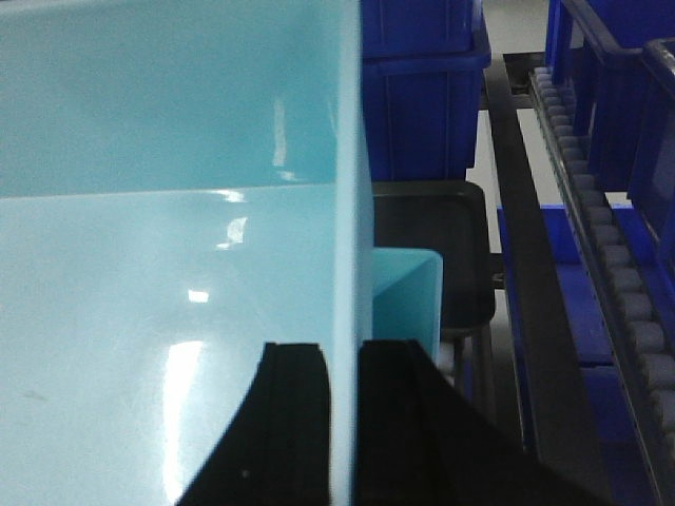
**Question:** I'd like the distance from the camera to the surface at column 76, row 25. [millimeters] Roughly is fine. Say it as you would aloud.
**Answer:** Two hundred twenty-one millimetres

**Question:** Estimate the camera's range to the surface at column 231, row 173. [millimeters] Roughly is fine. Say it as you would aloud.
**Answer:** Two hundred fifty-two millimetres

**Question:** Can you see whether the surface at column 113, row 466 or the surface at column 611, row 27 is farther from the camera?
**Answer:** The surface at column 611, row 27

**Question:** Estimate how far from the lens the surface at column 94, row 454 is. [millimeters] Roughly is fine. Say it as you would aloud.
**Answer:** Two hundred ten millimetres

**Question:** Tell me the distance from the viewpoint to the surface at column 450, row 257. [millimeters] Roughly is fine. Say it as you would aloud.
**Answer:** Five hundred eighty-two millimetres

